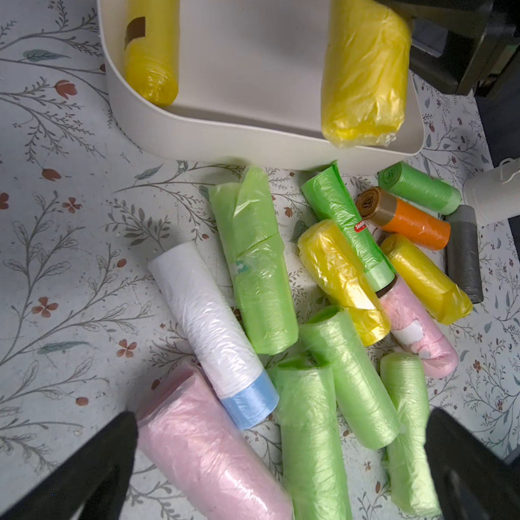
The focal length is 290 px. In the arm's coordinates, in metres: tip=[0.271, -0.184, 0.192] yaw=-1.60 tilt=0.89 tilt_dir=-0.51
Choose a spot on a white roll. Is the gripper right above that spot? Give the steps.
White roll: at (223, 349)
Where the gripper would land: (183, 386)
Error right in the picture ~ 0.026 m
Error up in the picture ~ 0.023 m
Picture right, in the arm's axes = (cos(yaw), sin(yaw)) = (cos(-1.60), sin(-1.60)) = (-0.029, -1.000)
Picture up, in the arm's axes = (-sin(yaw), cos(yaw)) = (1.000, -0.029)
Move = error right * picture right + error up * picture up = 0.026 * (-0.029, -1.000) + 0.023 * (1.000, -0.029) = (0.022, -0.027) m
New position = tip + move = (0.271, -0.184) + (0.022, -0.027) = (0.293, -0.211) m
Distance to move = sqrt(0.022**2 + (-0.027)**2) = 0.035 m
Lined up (within 0.02 m)? 0.035 >= 0.02, so no
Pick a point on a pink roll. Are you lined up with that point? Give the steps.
Pink roll: at (416, 331)
Where the gripper would land: (183, 386)
Error right in the picture ~ 0.262 m
Error up in the picture ~ 0.044 m
Picture right, in the arm's axes = (cos(yaw), sin(yaw)) = (cos(-1.60), sin(-1.60)) = (-0.029, -1.000)
Picture up, in the arm's axes = (-sin(yaw), cos(yaw)) = (1.000, -0.029)
Move = error right * picture right + error up * picture up = 0.262 * (-0.029, -1.000) + 0.044 * (1.000, -0.029) = (0.036, -0.263) m
New position = tip + move = (0.271, -0.184) + (0.036, -0.263) = (0.307, -0.447) m
Distance to move = sqrt(0.036**2 + (-0.263)**2) = 0.265 m
Lined up (within 0.02 m)? 0.265 >= 0.02, so no
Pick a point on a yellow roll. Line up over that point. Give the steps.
Yellow roll: at (151, 42)
Where the gripper would land: (183, 386)
Error right in the picture ~ -0.053 m
Error up in the picture ~ 0.253 m
Picture right, in the arm's axes = (cos(yaw), sin(yaw)) = (cos(-1.60), sin(-1.60)) = (-0.029, -1.000)
Picture up, in the arm's axes = (-sin(yaw), cos(yaw)) = (1.000, -0.029)
Move = error right * picture right + error up * picture up = -0.053 * (-0.029, -1.000) + 0.253 * (1.000, -0.029) = (0.255, 0.046) m
New position = tip + move = (0.271, -0.184) + (0.255, 0.046) = (0.526, -0.138) m
Distance to move = sqrt(0.255**2 + 0.046**2) = 0.259 m
Lined up before moving (within 0.02 m)? 0.259 >= 0.02, so no
